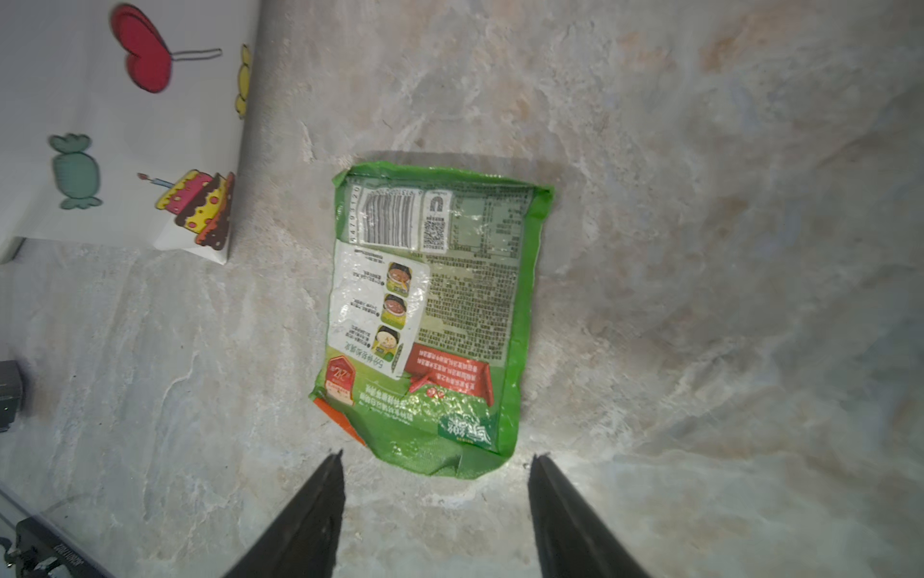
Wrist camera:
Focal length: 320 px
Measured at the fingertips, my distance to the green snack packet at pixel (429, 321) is 8.3 centimeters.
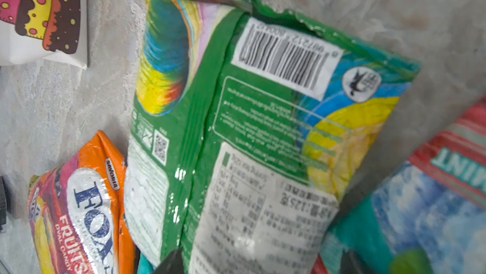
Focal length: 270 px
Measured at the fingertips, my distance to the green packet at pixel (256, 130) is 4.5 centimeters.
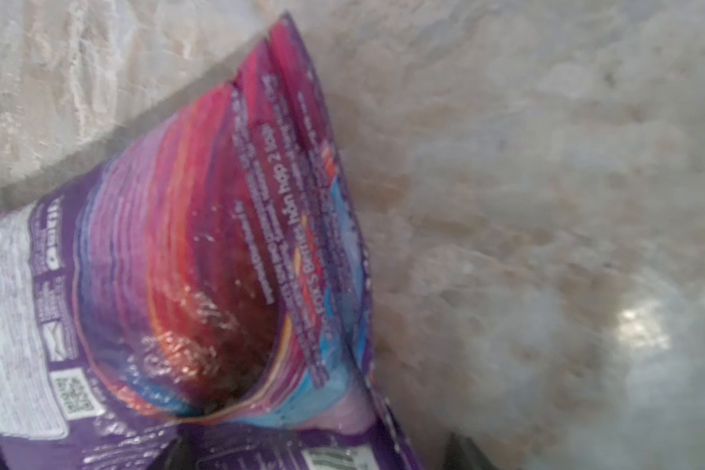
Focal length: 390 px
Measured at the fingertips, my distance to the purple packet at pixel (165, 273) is 5.5 centimeters.
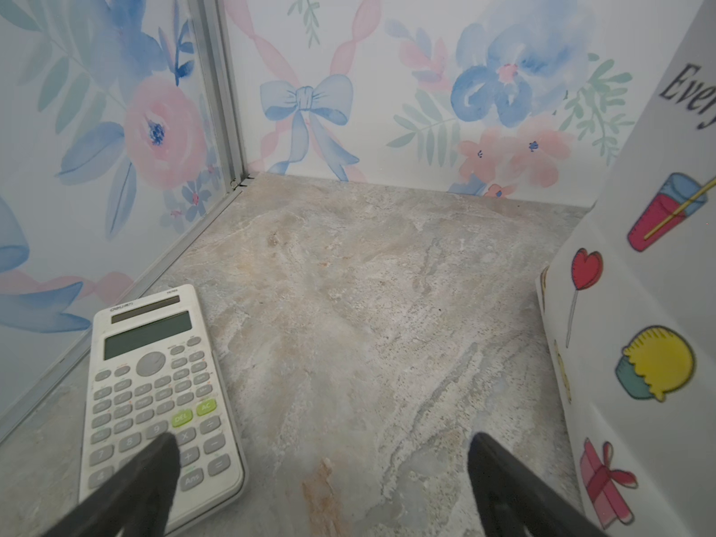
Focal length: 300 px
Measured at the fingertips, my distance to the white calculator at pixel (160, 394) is 14.5 centimeters.
